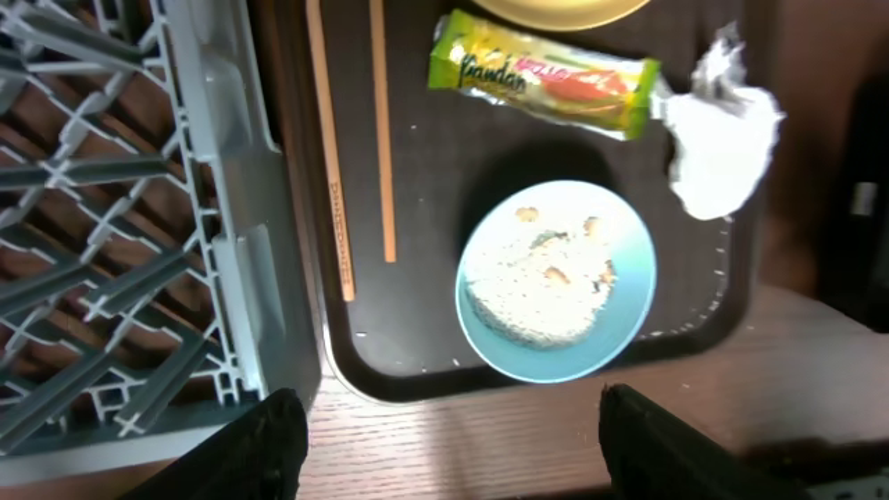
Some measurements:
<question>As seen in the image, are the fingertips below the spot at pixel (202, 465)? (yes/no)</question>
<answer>no</answer>
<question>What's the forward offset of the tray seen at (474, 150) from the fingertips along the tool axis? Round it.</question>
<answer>20 centimetres</answer>
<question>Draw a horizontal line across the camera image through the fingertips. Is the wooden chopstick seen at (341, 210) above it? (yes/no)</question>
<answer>yes</answer>
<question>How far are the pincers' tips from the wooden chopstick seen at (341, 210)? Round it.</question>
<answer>19 centimetres</answer>
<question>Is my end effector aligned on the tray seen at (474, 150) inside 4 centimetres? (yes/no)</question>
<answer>yes</answer>
